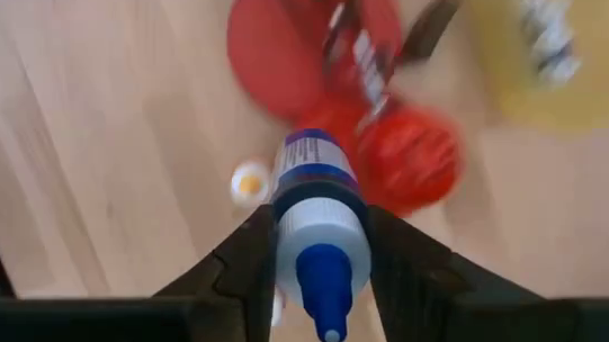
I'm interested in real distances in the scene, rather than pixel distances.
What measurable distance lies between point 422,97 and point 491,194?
0.112 m

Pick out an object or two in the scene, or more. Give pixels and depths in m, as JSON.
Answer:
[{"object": "blue bottle", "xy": [318, 227], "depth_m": 0.091}]

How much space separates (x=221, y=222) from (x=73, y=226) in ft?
0.464

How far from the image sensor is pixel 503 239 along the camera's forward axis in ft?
1.161

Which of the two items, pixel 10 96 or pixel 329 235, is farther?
pixel 10 96

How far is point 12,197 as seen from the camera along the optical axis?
328mm

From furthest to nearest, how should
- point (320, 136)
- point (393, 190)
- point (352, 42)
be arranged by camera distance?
1. point (352, 42)
2. point (393, 190)
3. point (320, 136)

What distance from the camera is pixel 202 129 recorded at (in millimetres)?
328

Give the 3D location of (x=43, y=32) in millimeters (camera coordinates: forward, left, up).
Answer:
(313, 235, 125)

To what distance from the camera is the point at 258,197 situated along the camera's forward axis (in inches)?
9.52

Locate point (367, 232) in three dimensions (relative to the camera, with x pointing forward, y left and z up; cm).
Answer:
(9.7, -1.6, -1.6)

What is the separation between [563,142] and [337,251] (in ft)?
1.132

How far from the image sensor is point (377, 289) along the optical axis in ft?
0.301

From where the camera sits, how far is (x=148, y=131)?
1.071 ft

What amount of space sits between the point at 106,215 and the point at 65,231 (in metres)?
0.043

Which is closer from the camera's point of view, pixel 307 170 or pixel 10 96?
pixel 307 170

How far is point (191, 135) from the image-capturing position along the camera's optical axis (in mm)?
329

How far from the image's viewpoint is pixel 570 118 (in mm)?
341
